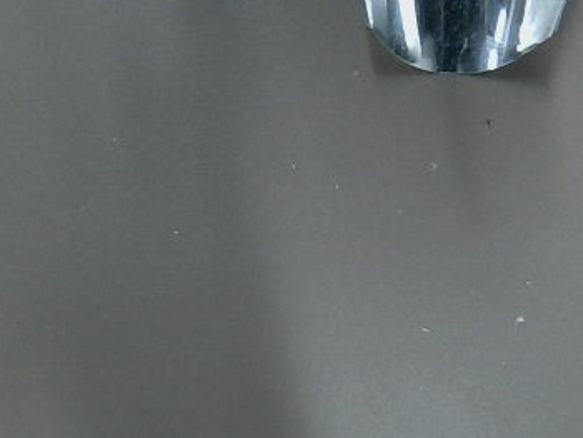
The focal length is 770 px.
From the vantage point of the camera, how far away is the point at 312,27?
1.009ft

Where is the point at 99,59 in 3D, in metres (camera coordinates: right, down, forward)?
(-0.076, -0.063, 0.317)

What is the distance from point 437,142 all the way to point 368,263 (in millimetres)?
56

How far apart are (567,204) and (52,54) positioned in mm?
213

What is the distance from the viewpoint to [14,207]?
0.323 metres

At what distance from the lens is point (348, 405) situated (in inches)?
12.31

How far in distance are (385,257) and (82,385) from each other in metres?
0.136

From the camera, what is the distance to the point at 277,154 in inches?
12.25

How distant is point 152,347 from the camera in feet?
1.050

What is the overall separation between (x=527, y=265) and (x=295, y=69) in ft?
0.398

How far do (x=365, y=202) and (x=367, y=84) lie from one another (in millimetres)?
47

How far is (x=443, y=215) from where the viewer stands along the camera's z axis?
1.001 feet

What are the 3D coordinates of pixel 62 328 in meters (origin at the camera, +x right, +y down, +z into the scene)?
(-0.094, 0.045, 0.324)

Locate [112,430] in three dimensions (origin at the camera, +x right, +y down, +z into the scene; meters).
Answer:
(-0.074, 0.088, 0.323)

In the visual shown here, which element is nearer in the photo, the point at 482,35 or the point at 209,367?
the point at 482,35

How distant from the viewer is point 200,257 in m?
0.316

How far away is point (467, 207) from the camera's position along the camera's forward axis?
30.4cm

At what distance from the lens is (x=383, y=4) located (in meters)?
0.287

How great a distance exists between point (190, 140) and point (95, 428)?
126 millimetres

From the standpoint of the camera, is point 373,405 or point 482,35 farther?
point 373,405

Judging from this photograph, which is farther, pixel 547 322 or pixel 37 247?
pixel 37 247
